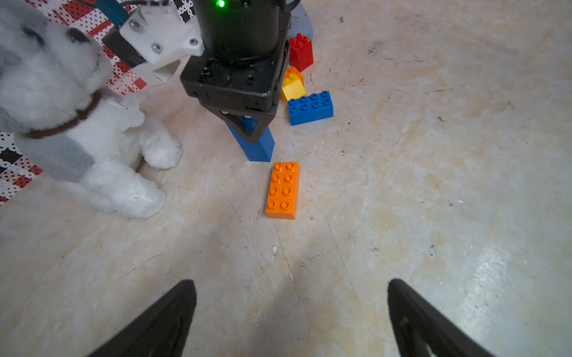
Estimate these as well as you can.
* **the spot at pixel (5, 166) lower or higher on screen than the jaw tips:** higher
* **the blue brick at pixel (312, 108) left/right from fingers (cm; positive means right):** 3.4
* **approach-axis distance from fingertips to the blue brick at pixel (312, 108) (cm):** 23.5
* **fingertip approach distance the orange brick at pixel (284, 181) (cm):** 15.0
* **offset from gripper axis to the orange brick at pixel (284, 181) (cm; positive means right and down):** [-0.5, 2.6]
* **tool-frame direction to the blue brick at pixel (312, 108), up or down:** up
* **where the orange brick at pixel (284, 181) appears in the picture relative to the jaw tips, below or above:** above
